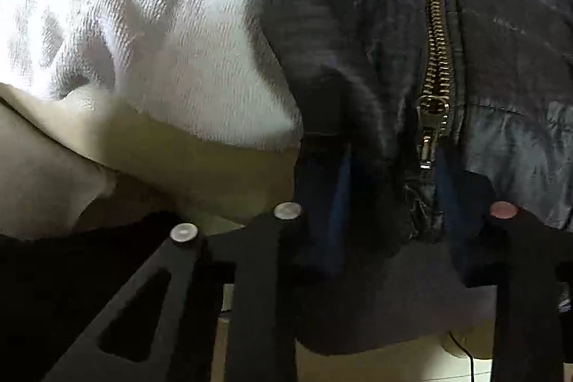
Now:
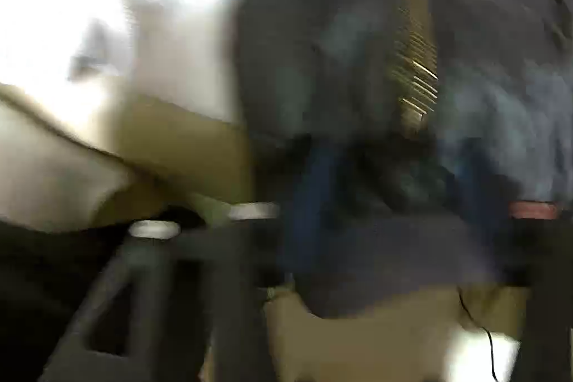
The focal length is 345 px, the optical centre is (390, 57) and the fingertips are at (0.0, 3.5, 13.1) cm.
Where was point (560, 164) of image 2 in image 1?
[569, 198]
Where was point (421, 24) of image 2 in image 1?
[444, 50]
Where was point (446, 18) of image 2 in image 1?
[468, 45]
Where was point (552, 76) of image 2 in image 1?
[566, 111]
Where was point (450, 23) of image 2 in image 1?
[473, 51]
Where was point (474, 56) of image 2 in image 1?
[495, 86]
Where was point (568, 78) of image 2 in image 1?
out of view
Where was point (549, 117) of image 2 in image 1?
[562, 152]
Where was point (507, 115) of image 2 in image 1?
[524, 148]
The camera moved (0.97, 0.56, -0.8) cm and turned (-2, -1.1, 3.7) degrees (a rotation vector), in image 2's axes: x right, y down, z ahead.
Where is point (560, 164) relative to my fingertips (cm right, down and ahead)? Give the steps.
Match in image 1: (569, 198)
Lens distortion: too large to triangulate
Estimated depth ~ 16.0 cm
Right of the camera ~ 9.0 cm
Down from the camera ~ 5.6 cm
From the fingertips = (right, down, depth) - fingertips = (9.0, 5.6, 16.0) - (0.0, 3.5, 13.1) = (9.0, 2.1, 2.9) cm
Would the fingertips close on that exact spot? no
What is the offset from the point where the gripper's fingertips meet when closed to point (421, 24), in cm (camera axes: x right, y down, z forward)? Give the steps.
Match in image 1: (444, 50)
Lens distortion: small
Without the rotation = (444, 50) rotated by (2, 1.1, -3.7) degrees = (450, 34)
Shift in x = 450 - 421 = 29 px
Pixels from centre = 450 - 390 = 60 px
Depth = (focal length * move right - pixels from centre * move ahead) / shift = (345 * 0.97 - 60 * (-0.8)) / 29 = (334.65 - (-48)) / 29 = 382.65 / 29 = 13.2 cm
Right of the camera = (x - centre x) * depth / focal length = (421 - 390) * 13.2 / 345 = 1.2 cm
Down from the camera = (y - centre y) * depth / focal length = (24 - 57) * 13.2 / 345 = -1.3 cm
From the fingertips = (right, down, depth) - fingertips = (1.2, -1.3, 13.2) - (0.0, 3.5, 13.1) = (1.2, -4.8, 0.1) cm
Would the fingertips close on that exact spot? no
